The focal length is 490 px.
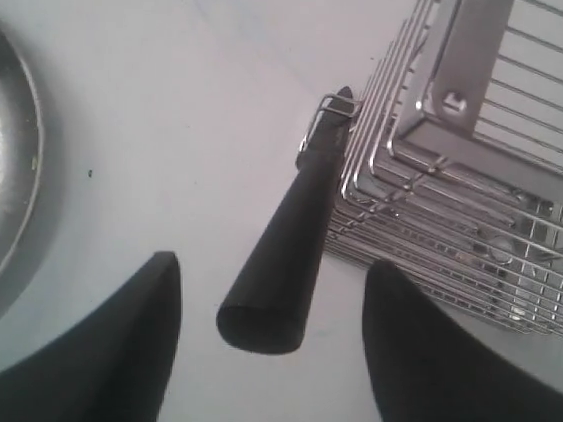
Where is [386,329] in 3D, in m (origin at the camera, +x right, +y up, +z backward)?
(0.023, -0.026, -0.111)

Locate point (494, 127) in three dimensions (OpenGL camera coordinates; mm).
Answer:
(151, 59, -348)

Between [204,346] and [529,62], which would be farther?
[529,62]

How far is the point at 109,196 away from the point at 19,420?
0.27 meters

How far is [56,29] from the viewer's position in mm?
343

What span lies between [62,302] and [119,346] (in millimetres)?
244

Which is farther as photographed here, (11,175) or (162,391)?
(11,175)

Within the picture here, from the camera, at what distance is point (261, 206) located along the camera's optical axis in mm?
331

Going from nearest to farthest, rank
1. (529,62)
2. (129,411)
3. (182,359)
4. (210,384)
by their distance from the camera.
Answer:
(129,411), (182,359), (210,384), (529,62)

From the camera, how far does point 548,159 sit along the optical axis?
339 mm

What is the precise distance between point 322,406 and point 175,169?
17.5 cm

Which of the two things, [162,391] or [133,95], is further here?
[133,95]

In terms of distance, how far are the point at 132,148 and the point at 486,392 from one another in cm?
29.8

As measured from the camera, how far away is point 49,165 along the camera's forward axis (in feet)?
1.04

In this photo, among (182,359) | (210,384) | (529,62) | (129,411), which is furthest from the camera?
(529,62)

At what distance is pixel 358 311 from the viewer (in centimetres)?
31.9

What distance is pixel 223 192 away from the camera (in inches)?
13.01

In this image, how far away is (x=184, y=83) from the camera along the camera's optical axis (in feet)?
1.14

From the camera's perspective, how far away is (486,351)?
0.08m

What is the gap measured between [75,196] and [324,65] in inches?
7.73

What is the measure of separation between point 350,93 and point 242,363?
0.20 meters

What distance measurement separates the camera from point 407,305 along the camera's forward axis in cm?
10.1

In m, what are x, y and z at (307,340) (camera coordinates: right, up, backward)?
(0.016, -0.080, -0.313)
